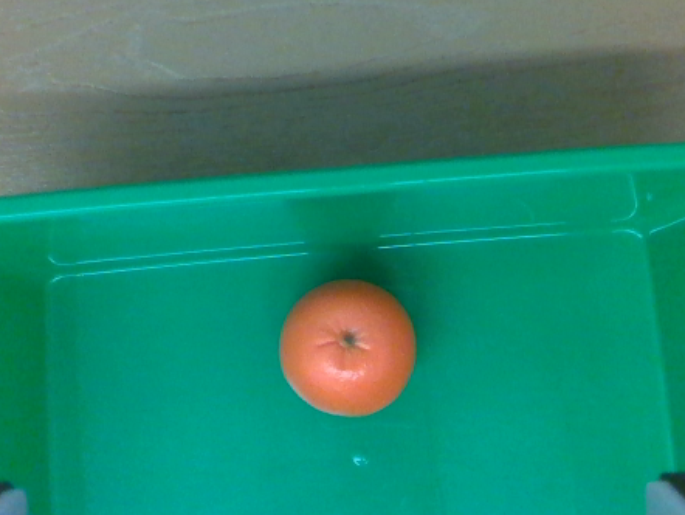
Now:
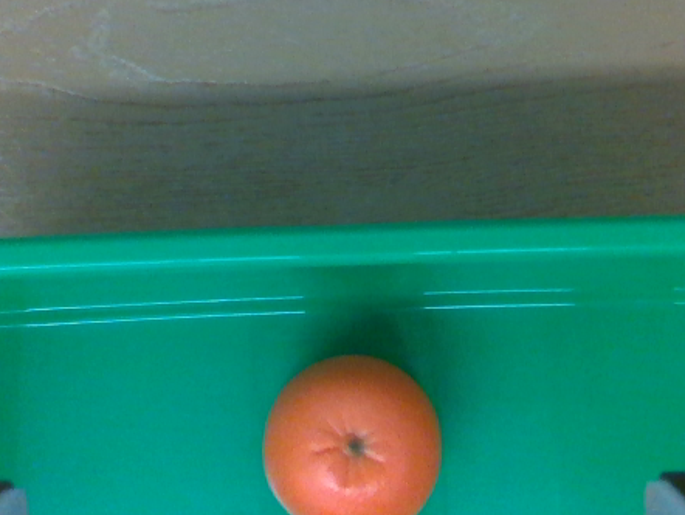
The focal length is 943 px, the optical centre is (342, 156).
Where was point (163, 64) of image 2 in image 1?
[186, 64]
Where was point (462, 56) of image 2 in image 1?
[422, 47]
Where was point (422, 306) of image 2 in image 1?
[400, 244]
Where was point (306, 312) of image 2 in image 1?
[308, 254]
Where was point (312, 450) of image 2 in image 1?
[316, 344]
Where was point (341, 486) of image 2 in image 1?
[339, 369]
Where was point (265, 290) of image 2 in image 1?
[275, 236]
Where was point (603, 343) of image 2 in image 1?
[543, 267]
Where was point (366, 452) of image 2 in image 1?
[357, 343]
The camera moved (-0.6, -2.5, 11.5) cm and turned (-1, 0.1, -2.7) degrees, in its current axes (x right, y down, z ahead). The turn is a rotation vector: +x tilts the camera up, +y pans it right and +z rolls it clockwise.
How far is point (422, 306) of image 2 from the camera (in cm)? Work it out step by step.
In image 1: (400, 244)
Lens distortion: small
Without the rotation = (400, 244) rotated by (1, -0.1, 2.7) degrees = (394, 230)
Parallax in y = 230 - 306 = -76 px
Pixels from centre = 230 - 156 = 74 px
Depth = (focal length * move down - pixels from centre * move ahead) / parallax = (943 * (-2.5) - 74 * 11.5) / (-76) = (-2357.5 - 851) / (-76) = -3208.5 / (-76) = 42.2 cm
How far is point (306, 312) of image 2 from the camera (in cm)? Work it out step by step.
In image 1: (308, 254)
Lens distortion: small
Without the rotation = (308, 254) rotated by (1, -0.1, 2.7) degrees = (302, 236)
Parallax in y = 236 - 312 = -76 px
Pixels from centre = 236 - 156 = 80 px
Depth = (focal length * move down - pixels from centre * move ahead) / parallax = (943 * (-2.5) - 80 * 11.5) / (-76) = (-2357.5 - 920) / (-76) = -3277.5 / (-76) = 43.1 cm
